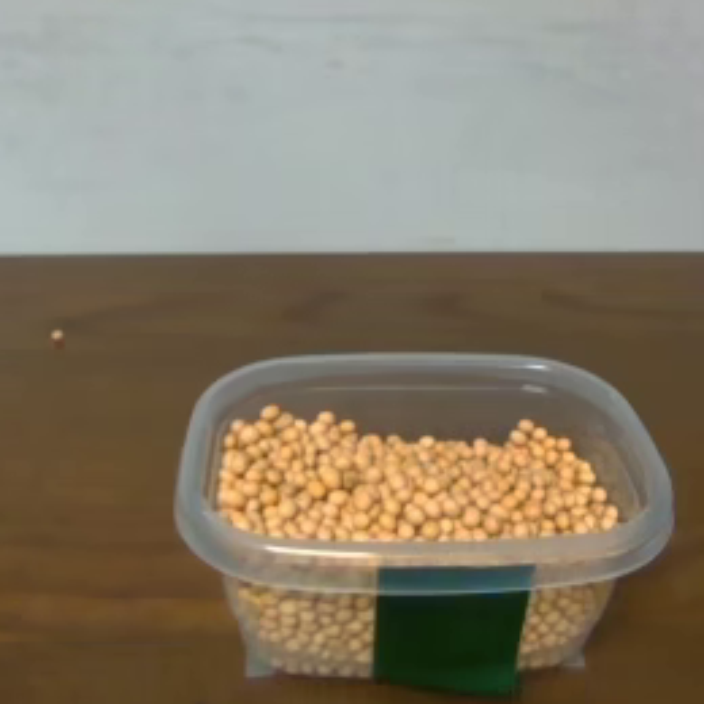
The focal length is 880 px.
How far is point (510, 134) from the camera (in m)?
0.59
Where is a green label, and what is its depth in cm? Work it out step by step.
Location: (442, 634)
Edge pixels: (375, 630), (521, 630)
Size in the image = 521 - 375 = 146 px
Real size: about 4.6 cm
Depth = focal length * real size / size in the image = 880 * 4.6 / 146 = 27.7 cm
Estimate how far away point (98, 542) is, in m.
0.36
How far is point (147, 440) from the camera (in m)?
0.43
